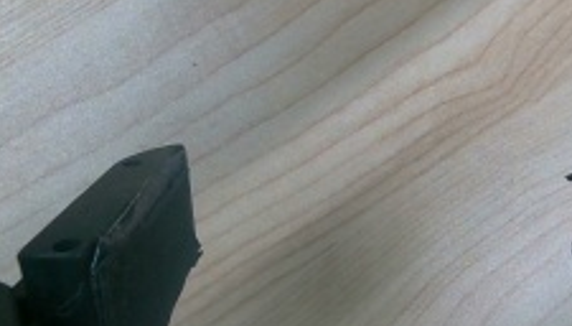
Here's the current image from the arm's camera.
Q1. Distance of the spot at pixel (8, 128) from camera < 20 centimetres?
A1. yes

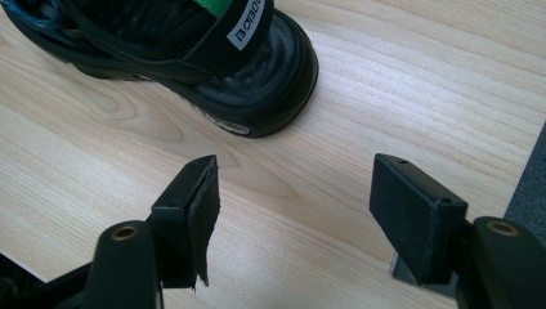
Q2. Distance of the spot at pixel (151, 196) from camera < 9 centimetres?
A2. no

